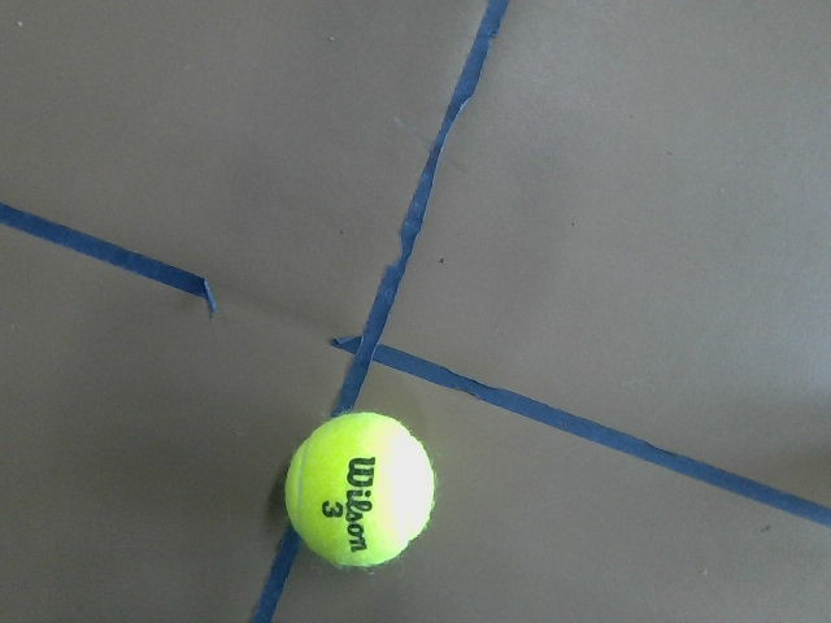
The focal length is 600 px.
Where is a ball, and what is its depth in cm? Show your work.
Location: (359, 480)
Opposite edges: (307, 542), (412, 436)
Size in the image = √((412 − 307)² + (542 − 436)²) = 149 px
Real size ≈ 6.5 cm
Depth = focal length × real size / size in the image = 600 × 6.5 / 149 = 26.2 cm
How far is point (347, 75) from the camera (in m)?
0.316
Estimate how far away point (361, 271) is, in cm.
31.7
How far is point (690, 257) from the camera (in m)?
0.329
